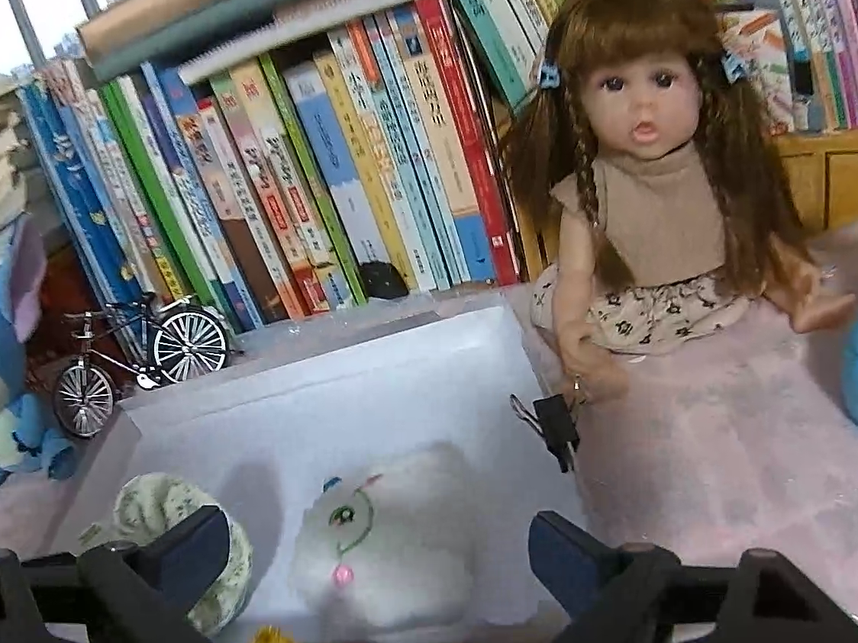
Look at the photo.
Of the white plush at pixel (391, 541) and the binder clip at pixel (549, 418), the one sitting further away is the binder clip.
Along the camera's viewing axis, the doll at pixel (644, 182) is 0.283 m out.
For the white plush at pixel (391, 541), the width is 0.077 m.
